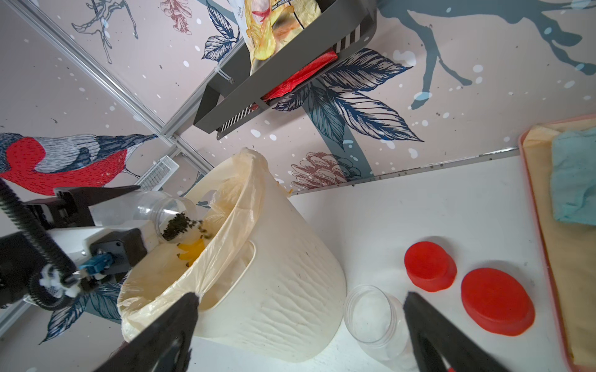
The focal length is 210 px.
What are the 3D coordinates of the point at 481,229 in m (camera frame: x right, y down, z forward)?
(0.299, 0.071, 0.343)

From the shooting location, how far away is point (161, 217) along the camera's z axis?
280 mm

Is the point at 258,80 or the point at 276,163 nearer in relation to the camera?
the point at 258,80

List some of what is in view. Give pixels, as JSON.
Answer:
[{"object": "clear jar", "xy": [151, 212]}]

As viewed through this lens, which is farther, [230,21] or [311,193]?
[311,193]

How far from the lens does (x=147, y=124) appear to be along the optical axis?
76.6cm

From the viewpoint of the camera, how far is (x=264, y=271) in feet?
0.864

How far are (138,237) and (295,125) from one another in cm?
45.7

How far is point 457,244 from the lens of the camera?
351 mm

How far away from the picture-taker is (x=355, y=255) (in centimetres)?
45.4

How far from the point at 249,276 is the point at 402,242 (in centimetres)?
30.6

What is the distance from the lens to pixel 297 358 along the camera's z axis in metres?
0.364

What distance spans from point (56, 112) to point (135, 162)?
0.221 m

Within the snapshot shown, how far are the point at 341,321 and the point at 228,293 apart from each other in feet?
0.806

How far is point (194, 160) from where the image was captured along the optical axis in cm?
85.9

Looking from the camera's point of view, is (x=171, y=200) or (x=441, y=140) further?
(x=441, y=140)

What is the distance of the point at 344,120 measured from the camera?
1.701ft

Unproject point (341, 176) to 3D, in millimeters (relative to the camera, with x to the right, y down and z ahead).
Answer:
(133, -21, 658)
